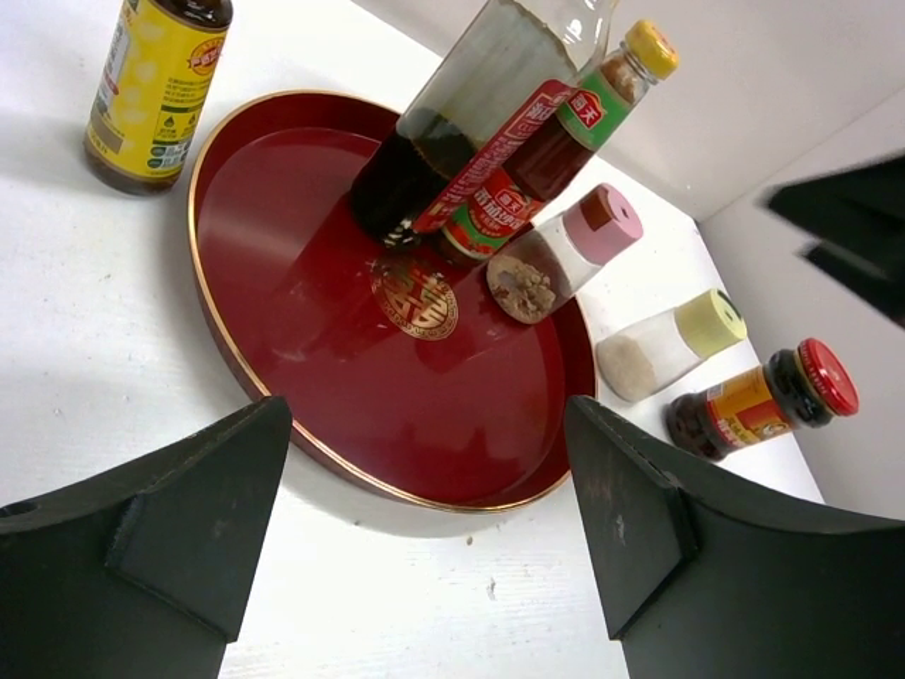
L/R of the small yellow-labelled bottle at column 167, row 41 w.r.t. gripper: Left.
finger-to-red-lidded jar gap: 15.2 in.
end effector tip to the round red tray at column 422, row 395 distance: 7.2 in.
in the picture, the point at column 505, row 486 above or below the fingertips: Below.
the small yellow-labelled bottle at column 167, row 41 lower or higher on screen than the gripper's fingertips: Higher.
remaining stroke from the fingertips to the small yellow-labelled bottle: 5.9 in.
